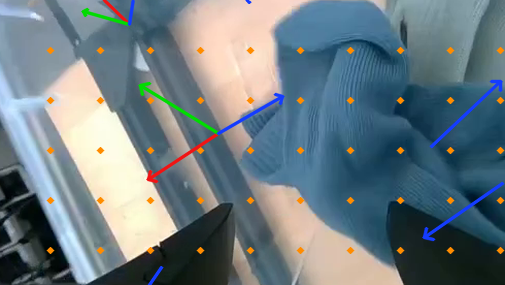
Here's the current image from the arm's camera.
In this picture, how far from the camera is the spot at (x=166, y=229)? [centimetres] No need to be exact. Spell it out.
Thirty-two centimetres
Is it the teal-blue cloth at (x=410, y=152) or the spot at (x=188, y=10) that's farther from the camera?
The spot at (x=188, y=10)
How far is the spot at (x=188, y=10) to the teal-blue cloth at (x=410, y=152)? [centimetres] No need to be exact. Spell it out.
Twenty-one centimetres
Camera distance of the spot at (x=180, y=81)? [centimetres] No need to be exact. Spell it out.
Twenty-eight centimetres
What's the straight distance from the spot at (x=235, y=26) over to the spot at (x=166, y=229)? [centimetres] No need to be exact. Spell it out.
Nineteen centimetres
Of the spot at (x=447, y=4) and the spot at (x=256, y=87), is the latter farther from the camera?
Yes
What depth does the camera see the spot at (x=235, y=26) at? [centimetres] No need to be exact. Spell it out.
Twenty-five centimetres
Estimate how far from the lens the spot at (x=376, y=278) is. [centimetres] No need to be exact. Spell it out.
Twenty-four centimetres
